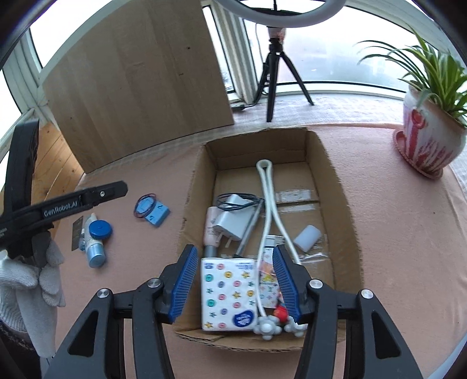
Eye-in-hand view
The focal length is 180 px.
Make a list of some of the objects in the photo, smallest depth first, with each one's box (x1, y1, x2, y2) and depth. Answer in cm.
white patterned tissue pack: [201, 258, 257, 331], 15.3 cm
white plastic cap: [293, 225, 322, 253], 19.4 cm
white power adapter: [212, 194, 255, 241], 21.0 cm
black cable: [216, 193, 262, 211], 22.7 cm
cardboard box: [174, 128, 362, 351], 24.2 cm
blue round lid: [89, 220, 112, 240], 27.1 cm
blue box: [136, 198, 170, 227], 28.2 cm
black tripod: [254, 38, 314, 122], 29.6 cm

